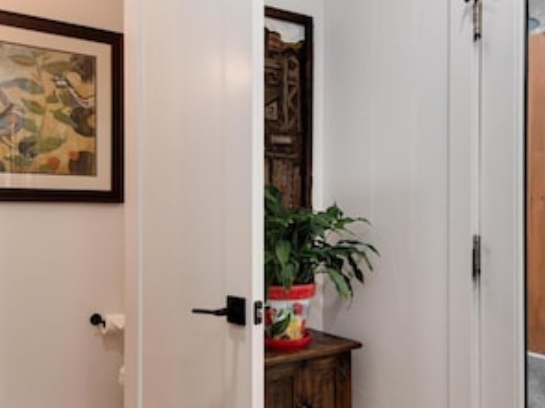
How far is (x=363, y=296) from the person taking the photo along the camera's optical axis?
2291 mm

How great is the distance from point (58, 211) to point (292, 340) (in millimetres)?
1434

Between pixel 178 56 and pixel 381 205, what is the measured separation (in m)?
1.01

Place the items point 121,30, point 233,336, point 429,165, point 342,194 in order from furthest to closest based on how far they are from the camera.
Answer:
point 121,30 > point 342,194 > point 429,165 > point 233,336

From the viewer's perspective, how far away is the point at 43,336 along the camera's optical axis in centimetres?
268

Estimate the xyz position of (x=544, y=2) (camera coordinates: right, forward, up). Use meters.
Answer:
(0.84, 1.72, 0.63)

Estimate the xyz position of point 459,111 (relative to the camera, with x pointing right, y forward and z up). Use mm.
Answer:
(638, 1884, 315)

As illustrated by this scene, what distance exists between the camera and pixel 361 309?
230cm

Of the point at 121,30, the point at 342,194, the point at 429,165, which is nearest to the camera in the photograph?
the point at 429,165

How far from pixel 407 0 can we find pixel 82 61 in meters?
1.64

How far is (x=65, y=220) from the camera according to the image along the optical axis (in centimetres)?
275

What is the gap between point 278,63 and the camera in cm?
241

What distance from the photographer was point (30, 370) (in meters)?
2.64

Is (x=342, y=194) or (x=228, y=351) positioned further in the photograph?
(x=342, y=194)

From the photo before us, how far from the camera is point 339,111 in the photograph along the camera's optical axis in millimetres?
2439

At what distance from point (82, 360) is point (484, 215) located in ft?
6.85

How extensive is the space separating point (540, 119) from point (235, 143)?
986 mm

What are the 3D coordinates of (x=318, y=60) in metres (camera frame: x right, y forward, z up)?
(0.21, 2.53, 0.66)

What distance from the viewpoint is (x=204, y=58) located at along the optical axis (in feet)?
5.20

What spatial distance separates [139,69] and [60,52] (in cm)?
105

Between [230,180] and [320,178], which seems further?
[320,178]

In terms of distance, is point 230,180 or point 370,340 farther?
point 370,340

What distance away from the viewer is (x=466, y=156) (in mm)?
1865
